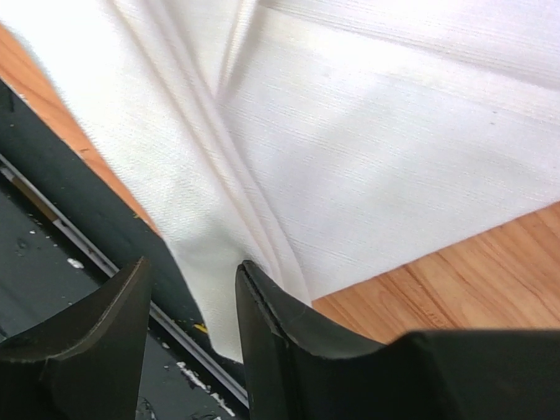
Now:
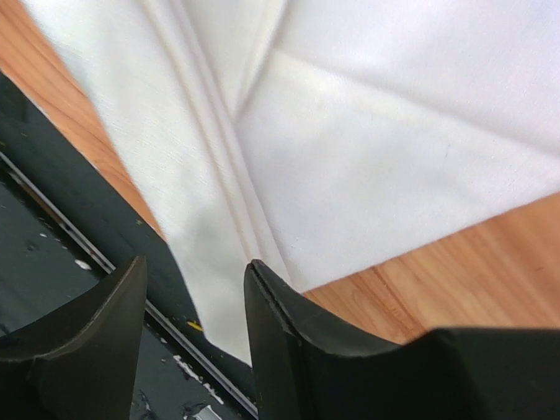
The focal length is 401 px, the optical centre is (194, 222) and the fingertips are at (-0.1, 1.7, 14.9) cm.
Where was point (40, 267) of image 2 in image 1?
[32, 266]
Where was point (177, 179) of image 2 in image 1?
[159, 170]
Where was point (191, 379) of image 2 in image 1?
[198, 389]
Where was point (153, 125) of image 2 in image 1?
[122, 111]
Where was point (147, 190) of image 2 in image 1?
[130, 184]
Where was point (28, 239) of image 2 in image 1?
[19, 236]
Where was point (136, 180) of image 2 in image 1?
[118, 174]
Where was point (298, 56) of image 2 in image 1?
[295, 14]
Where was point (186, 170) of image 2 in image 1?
[169, 159]
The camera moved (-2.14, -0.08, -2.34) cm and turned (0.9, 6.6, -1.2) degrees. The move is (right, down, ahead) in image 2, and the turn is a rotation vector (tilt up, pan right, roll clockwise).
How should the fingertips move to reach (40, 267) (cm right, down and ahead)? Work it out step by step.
Match in image 1: (32, 266)
Lens distortion: small
Without the rotation = (32, 266) rotated by (-0.9, -6.6, 1.2) degrees = (-26, 271)
Disparity in x = -26 − 40 = -66 px
Pixels from centre = -26 − 194 = -220 px
Depth = (focal length × move right − pixels from centre × move ahead) ÷ disparity = (401 × (-2.14) − (-220) × (-2.34)) ÷ (-66) = (-858.14 − 514.8) ÷ (-66) = -1372.94 ÷ (-66) = 20.8 cm
Right of the camera = (x − centre x) × depth ÷ focal length = (40 − 194) × 20.8 ÷ 401 = -8.0 cm
Down from the camera = (y − centre y) × depth ÷ focal length = (267 − 222) × 20.8 ÷ 401 = 2.3 cm
From the fingertips = (right, down, depth) − fingertips = (-8.0, 2.3, 20.8) − (-0.1, 1.7, 14.9) = (-7.9, 0.6, 5.9) cm
Is that point where the fingertips would close? no
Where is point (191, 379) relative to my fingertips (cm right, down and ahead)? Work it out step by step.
Match in image 1: (198, 389)
Lens distortion: small
Without the rotation = (198, 389) rotated by (-0.9, -6.6, 1.2) degrees = (148, 397)
Disparity in x = 148 − 191 = -43 px
Pixels from centre = 148 − 194 = -46 px
Depth = (focal length × move right − pixels from centre × move ahead) ÷ disparity = (401 × (-2.14) − (-46) × (-2.34)) ÷ (-43) = (-858.14 − 107.64) ÷ (-43) = -965.78 ÷ (-43) = 22.5 cm
Right of the camera = (x − centre x) × depth ÷ focal length = (191 − 194) × 22.5 ÷ 401 = -0.2 cm
Down from the camera = (y − centre y) × depth ÷ focal length = (379 − 222) × 22.5 ÷ 401 = 8.8 cm
From the fingertips = (right, down, depth) − fingertips = (-0.2, 8.8, 22.5) − (-0.1, 1.7, 14.9) = (-0.1, 7.1, 7.6) cm
Is that point where the fingertips would close? no
